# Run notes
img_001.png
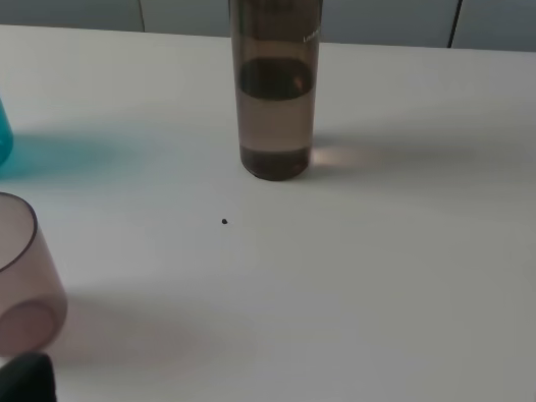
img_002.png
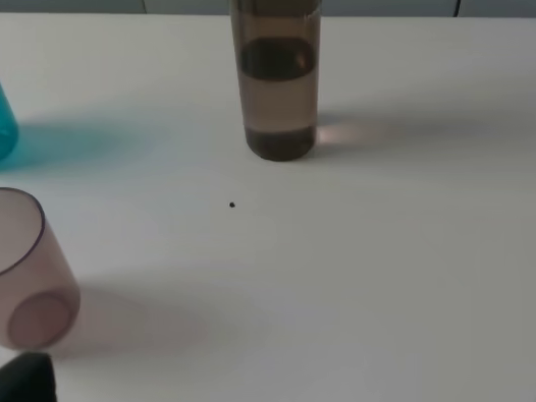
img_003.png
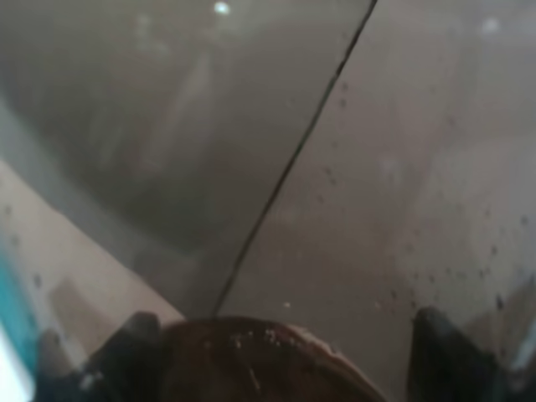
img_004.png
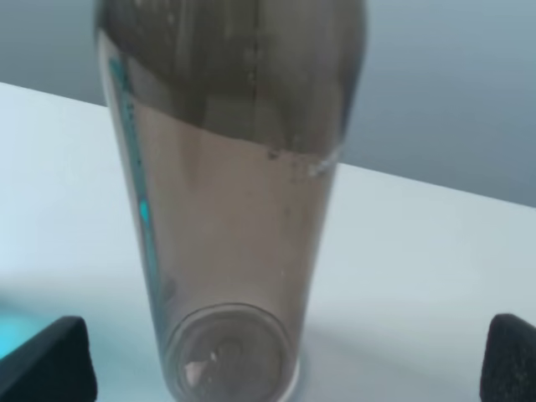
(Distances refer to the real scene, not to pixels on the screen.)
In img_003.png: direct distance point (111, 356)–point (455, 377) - 7.1 centimetres.
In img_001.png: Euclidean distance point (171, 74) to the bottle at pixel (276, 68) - 19.8 centimetres.
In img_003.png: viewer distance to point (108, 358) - 10.3 centimetres.
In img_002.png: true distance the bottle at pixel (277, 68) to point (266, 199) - 10.0 centimetres.
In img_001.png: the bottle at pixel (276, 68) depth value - 43.8 centimetres.
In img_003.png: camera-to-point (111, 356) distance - 10.4 centimetres.
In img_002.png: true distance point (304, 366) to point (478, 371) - 10.7 centimetres.
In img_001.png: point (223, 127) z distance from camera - 55.3 centimetres.
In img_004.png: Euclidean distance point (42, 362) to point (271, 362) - 15.7 centimetres.
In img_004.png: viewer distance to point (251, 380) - 24.2 centimetres.
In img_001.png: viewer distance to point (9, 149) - 52.4 centimetres.
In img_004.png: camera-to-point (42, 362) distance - 10.4 centimetres.
